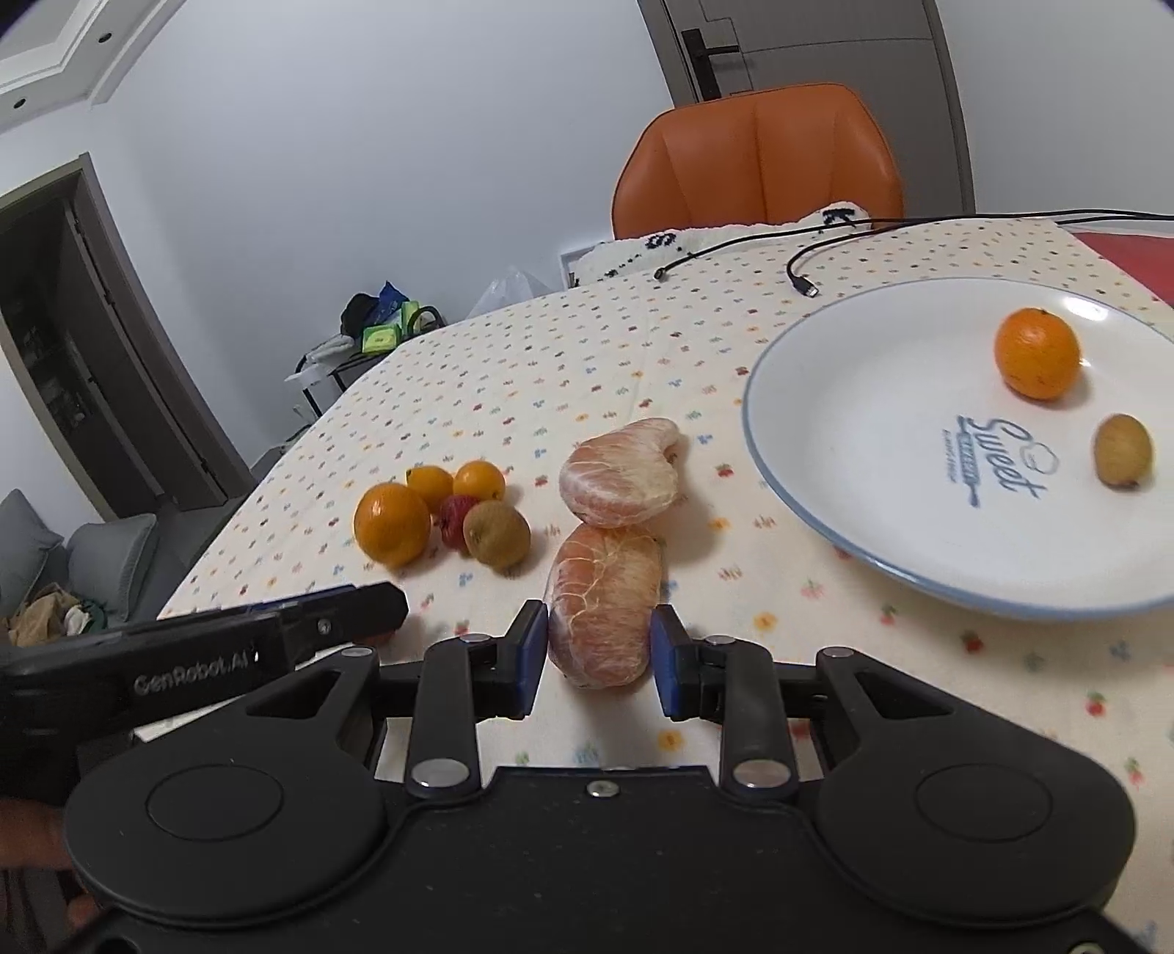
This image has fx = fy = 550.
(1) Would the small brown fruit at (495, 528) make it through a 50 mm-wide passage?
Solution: Yes.
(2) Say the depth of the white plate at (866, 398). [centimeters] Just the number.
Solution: 21.7
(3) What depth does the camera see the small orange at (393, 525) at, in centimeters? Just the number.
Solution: 22.7
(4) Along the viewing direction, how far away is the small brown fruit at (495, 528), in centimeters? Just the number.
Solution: 21.0
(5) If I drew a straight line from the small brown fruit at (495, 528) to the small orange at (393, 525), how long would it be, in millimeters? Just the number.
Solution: 53
